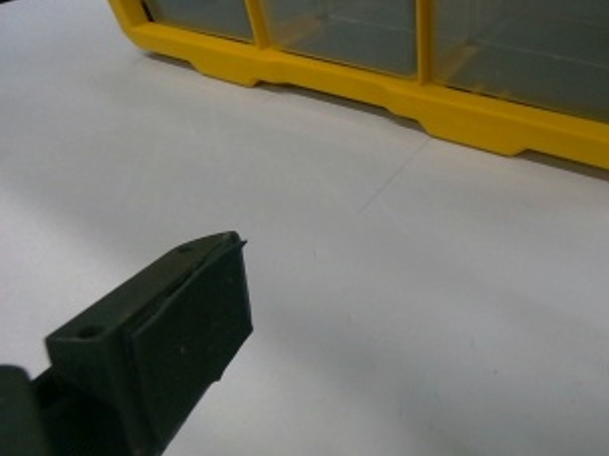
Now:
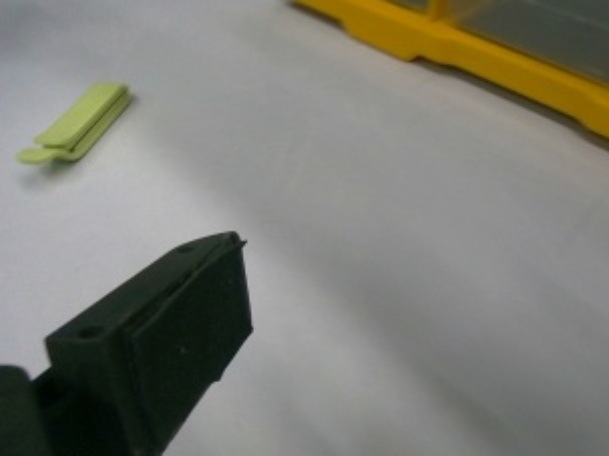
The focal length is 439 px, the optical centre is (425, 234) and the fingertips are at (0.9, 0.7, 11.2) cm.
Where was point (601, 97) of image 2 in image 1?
[394, 86]
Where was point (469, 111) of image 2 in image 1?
[300, 118]
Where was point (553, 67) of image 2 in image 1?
[359, 69]
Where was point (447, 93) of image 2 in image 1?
[282, 106]
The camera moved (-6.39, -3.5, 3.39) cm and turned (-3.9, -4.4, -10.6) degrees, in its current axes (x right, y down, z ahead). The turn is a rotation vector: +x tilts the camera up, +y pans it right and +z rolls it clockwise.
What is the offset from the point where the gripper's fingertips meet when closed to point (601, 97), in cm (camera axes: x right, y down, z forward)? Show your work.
Match in image 1: (394, 86)
Lens distortion: small
Corrected for the turn = (394, 86) rotated by (3.9, 4.4, 10.6) degrees = (458, 52)
Shift in x = 458 - 601 = -143 px
Pixels from centre = 458 - 425 = 33 px
Depth = (focal length * move right - pixels from centre * move ahead) / shift = (439 * (-6.39) - 33 * 3.39) / (-143) = (-2805.21 - 111.87) / (-143) = -2917.08 / (-143) = 20.4 cm
Right of the camera = (x - centre x) * depth / focal length = (601 - 425) * 20.4 / 439 = 8.2 cm
Down from the camera = (y - centre y) * depth / focal length = (97 - 234) * 20.4 / 439 = -6.4 cm
From the fingertips = (right, down, depth) - fingertips = (8.2, -6.4, 20.4) - (0.9, 0.7, 11.2) = (7.3, -7.1, 9.2) cm
Between the fingers? no
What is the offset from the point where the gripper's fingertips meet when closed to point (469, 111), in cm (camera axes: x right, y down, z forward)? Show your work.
Match in image 1: (300, 118)
Lens distortion: small
Corrected for the turn = (300, 118) rotated by (3.9, 4.4, 10.6) degrees = (359, 70)
Shift in x = 359 - 469 = -110 px
Pixels from centre = 359 - 425 = -66 px
Depth = (focal length * move right - pixels from centre * move ahead) / shift = (439 * (-6.39) - (-66) * 3.39) / (-110) = (-2805.21 - (-223.74)) / (-110) = -2581.47 / (-110) = 23.5 cm
Right of the camera = (x - centre x) * depth / focal length = (469 - 425) * 23.5 / 439 = 2.4 cm
Down from the camera = (y - centre y) * depth / focal length = (111 - 234) * 23.5 / 439 = -6.6 cm
From the fingertips = (right, down, depth) - fingertips = (2.4, -6.6, 23.5) - (0.9, 0.7, 11.2) = (1.5, -7.3, 12.3) cm
Between the fingers? no
